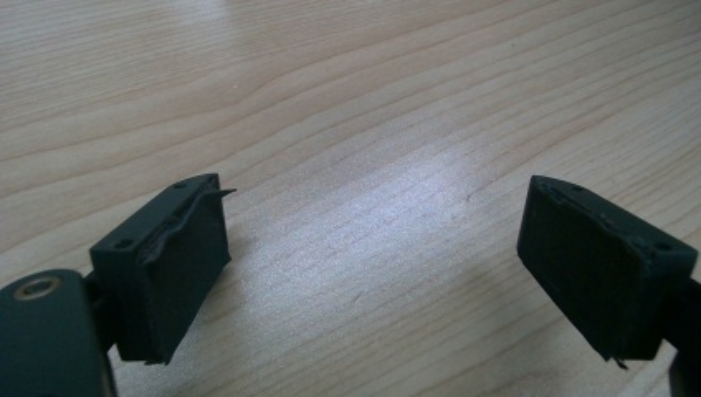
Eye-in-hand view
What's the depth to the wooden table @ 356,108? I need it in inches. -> 5.3 in
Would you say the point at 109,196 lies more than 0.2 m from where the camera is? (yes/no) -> no
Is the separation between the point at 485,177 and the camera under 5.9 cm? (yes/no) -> no
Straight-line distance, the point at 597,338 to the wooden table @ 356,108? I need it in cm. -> 10.1 cm
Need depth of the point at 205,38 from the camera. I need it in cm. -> 14.4 cm
